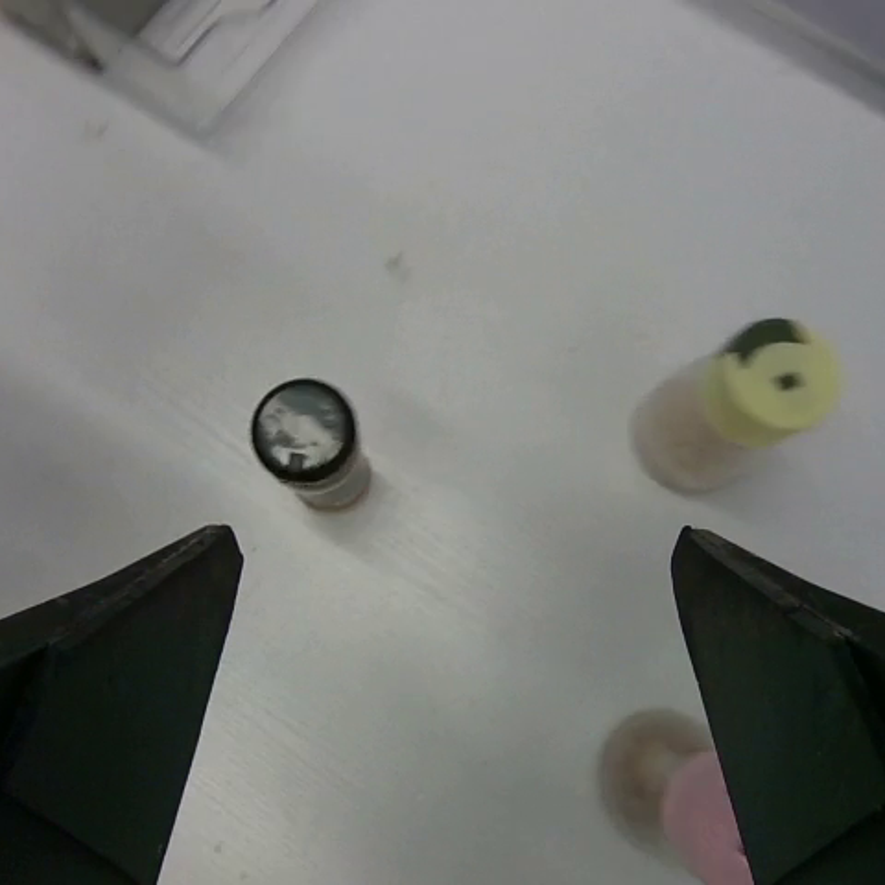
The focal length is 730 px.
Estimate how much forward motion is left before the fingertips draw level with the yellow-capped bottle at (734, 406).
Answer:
around 11.9cm
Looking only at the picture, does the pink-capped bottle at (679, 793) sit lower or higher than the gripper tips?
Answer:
lower
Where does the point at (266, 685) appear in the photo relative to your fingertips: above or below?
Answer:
below
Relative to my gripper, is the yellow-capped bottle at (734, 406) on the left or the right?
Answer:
right
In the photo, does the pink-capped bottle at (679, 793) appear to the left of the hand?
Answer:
no
